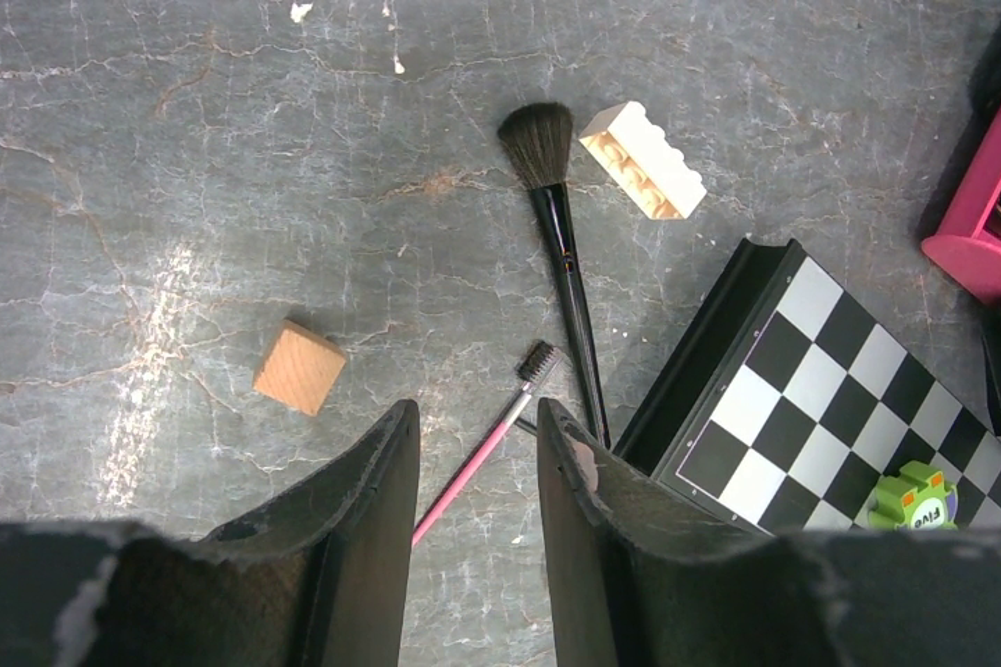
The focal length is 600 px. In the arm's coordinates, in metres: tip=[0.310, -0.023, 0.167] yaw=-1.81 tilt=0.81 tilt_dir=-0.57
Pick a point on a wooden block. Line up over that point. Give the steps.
Wooden block: at (303, 361)
Spot straight below the gripper: (374, 335)
Gap right in the picture ≈ -0.035 m
Gap up in the picture ≈ -0.007 m
Picture right, in the arm's axes = (cos(yaw), sin(yaw)) = (cos(-1.81), sin(-1.81)) = (-0.237, -0.972)
Picture up, in the arm's axes = (-sin(yaw), cos(yaw)) = (0.972, -0.237)
Move = gap right · picture right + gap up · picture up = -0.035 · (-0.237, -0.972) + (-0.007) · (0.972, -0.237) = (0.001, 0.036) m
Goal = tip + move = (0.310, -0.023) + (0.001, 0.036) = (0.311, 0.013) m
Distance to move = √(0.001² + 0.036²) = 0.036 m
Lined up to begin with (within 0.02 m)? 0.036 ≥ 0.02, so no
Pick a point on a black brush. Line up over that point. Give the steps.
Black brush: at (537, 125)
Spot straight below the gripper: (374, 335)
Gap right in the picture ≈ 0.077 m
Gap up in the picture ≈ 0.100 m
Picture right, in the arm's axes = (cos(yaw), sin(yaw)) = (cos(-1.81), sin(-1.81)) = (-0.237, -0.972)
Picture up, in the arm's axes = (-sin(yaw), cos(yaw)) = (0.972, -0.237)
Move = gap right · picture right + gap up · picture up = 0.077 · (-0.237, -0.972) + 0.100 · (0.972, -0.237) = (0.079, -0.099) m
Goal = tip + move = (0.310, -0.023) + (0.079, -0.099) = (0.389, -0.122) m
Distance to move = √(0.079² + (-0.099)²) = 0.127 m
Lined up to begin with (within 0.02 m)? 0.127 ≥ 0.02, so no
